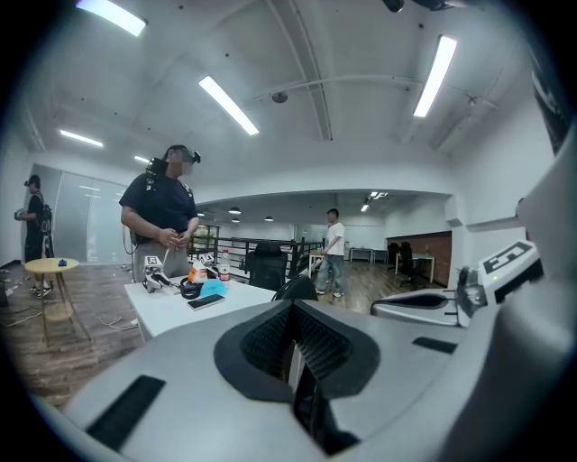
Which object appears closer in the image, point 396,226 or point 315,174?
point 315,174

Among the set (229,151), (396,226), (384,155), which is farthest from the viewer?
(396,226)

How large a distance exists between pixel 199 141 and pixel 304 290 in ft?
15.849

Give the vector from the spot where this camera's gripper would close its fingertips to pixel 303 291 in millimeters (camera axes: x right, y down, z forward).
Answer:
(33, 140, 325)

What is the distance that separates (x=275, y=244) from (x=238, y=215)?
4.450 m

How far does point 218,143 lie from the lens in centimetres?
330.9

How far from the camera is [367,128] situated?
2307mm

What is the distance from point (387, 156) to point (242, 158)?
3839 millimetres

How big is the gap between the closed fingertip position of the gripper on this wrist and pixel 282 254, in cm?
174.6

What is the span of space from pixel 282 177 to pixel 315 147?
43.49 inches

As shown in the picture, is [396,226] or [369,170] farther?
[396,226]

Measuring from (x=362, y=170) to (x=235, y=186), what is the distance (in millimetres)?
3398

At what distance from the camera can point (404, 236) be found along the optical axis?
14.927ft

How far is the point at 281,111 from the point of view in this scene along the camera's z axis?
2.268m

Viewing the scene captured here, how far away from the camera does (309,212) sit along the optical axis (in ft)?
18.280

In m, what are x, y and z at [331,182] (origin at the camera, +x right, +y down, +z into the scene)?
(0.879, -1.115, 2.808)

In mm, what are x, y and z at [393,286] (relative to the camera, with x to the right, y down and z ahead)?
(2617, 1356, 2868)

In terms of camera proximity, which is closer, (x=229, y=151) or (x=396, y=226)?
(x=229, y=151)

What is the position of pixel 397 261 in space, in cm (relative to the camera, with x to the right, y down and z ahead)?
(381.8, 99.9, 412.9)

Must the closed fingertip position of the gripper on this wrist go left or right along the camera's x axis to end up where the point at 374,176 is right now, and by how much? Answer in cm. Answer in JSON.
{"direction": "right", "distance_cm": 175.3}

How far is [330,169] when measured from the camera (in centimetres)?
283.1

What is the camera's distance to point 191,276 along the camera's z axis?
0.669 meters

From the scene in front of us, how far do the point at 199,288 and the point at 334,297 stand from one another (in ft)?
8.144

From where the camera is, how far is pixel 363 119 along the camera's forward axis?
210.8cm

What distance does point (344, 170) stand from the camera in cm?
271.9

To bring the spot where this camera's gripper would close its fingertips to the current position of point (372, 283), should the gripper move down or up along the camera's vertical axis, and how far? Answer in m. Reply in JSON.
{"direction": "down", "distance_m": 1.310}

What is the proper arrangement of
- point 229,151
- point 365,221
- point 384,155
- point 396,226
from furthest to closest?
point 365,221 > point 396,226 > point 229,151 > point 384,155
